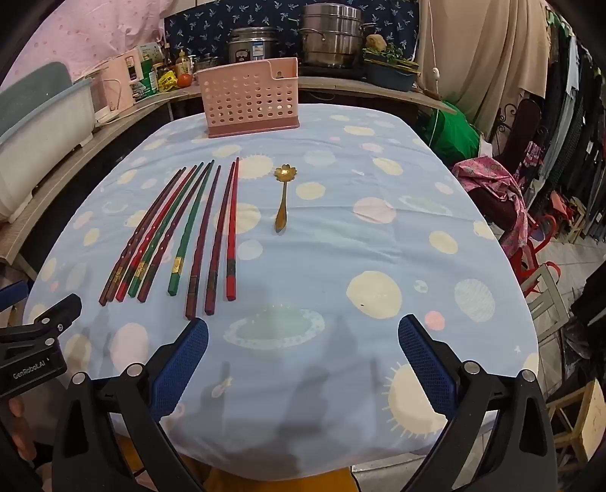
I'd like the distance from the camera to pixel (480, 326).

From the viewpoint of this photo, pixel (480, 326) is 16.2 centimetres away.

How far from the camera would you say pixel (347, 362) is?

The depth at pixel (347, 362) is 15.3 centimetres.

Find the distance between pixel (205, 157) and the camera.

Measured from the camera, pixel (205, 157) is 34.7 centimetres away.

Compute the depth of pixel (469, 100) in camera coordinates.

The distance between the lens and pixel (469, 100) is 90.1 centimetres.

